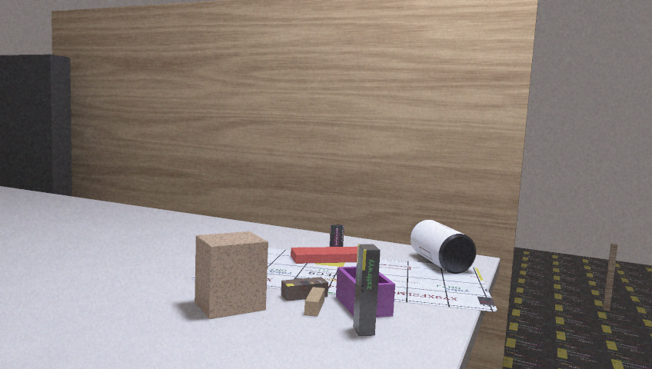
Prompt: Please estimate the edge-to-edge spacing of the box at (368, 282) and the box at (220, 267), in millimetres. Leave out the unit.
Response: 111

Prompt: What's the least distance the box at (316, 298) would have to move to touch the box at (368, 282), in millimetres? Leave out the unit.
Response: 48

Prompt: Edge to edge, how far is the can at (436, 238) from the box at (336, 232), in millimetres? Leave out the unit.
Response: 121

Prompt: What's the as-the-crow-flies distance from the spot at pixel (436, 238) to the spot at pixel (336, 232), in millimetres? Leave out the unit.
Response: 174

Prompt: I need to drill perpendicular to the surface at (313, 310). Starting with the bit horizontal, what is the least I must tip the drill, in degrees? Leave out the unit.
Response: 1

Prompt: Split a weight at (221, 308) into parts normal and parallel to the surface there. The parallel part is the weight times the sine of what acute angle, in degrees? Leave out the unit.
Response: 90

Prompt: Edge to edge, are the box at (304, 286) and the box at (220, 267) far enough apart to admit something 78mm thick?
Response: No.

